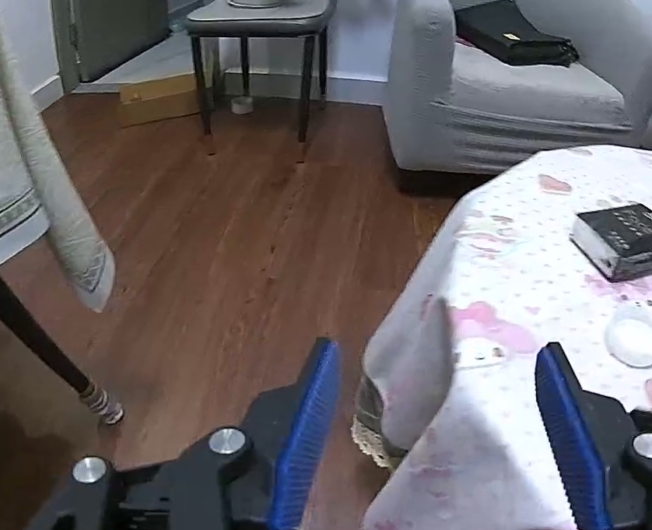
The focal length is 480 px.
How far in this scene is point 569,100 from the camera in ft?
3.215

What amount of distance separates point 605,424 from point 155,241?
1161 mm

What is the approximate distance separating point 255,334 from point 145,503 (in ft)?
2.817

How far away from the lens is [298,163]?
138.6cm

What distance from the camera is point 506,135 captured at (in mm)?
1051

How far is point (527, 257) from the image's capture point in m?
0.295

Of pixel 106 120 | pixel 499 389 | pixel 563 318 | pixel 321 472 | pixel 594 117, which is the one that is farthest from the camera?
pixel 106 120

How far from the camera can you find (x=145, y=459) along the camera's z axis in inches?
28.32

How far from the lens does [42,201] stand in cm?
45.7

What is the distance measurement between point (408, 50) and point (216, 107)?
94.6 centimetres

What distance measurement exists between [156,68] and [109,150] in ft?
2.572

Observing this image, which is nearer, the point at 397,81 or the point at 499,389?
the point at 499,389

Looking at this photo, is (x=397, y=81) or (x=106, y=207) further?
(x=106, y=207)

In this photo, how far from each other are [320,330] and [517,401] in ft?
2.362

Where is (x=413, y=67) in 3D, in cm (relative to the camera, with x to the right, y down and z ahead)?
(18.2, -43.9, 98.5)

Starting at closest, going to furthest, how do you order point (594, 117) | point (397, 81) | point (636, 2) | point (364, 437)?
1. point (364, 437)
2. point (594, 117)
3. point (397, 81)
4. point (636, 2)

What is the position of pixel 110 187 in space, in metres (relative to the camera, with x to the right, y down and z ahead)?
(-0.656, -0.214, 1.320)

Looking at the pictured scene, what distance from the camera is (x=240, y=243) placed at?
112.0cm

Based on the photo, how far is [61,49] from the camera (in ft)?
5.969

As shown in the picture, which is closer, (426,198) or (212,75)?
(426,198)

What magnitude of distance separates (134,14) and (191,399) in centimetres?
225.2

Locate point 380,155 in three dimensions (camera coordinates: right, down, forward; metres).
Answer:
(0.162, -0.332, 1.418)

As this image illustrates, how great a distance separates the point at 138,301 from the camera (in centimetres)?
98.4
